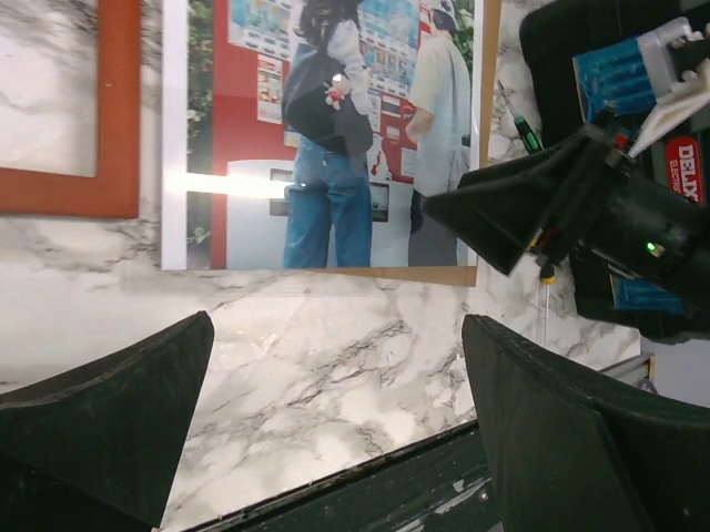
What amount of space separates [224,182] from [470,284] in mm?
267

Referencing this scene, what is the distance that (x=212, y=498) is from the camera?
0.943 ft

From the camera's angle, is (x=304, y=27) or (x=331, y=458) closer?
(x=304, y=27)

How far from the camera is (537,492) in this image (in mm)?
90

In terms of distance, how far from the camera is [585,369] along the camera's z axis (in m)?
0.095

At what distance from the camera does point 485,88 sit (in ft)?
1.433

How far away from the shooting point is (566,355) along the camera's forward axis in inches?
22.81

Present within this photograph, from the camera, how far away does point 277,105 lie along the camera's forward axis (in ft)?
0.978

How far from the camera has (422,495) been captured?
0.416m

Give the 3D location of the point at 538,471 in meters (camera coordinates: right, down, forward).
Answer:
(0.038, 0.042, 0.090)

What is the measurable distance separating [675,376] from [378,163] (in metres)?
0.706

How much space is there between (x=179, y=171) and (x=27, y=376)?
0.137 metres

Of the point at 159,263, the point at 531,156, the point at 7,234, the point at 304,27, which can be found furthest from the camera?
the point at 531,156

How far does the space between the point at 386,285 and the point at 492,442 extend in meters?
0.257

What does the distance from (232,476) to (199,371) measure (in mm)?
196

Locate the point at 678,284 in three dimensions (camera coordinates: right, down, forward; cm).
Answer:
(19.5, 0.8, 26.2)

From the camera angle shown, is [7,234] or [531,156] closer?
[7,234]

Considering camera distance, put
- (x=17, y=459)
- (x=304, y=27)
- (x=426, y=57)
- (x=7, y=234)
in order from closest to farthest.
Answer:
(x=17, y=459) < (x=7, y=234) < (x=304, y=27) < (x=426, y=57)

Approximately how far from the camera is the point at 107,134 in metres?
0.223

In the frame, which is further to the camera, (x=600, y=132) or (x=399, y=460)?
(x=399, y=460)

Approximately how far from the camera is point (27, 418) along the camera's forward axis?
66 millimetres

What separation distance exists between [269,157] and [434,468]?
330mm

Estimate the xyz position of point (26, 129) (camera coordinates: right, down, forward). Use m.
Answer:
(-0.167, -0.072, 0.217)
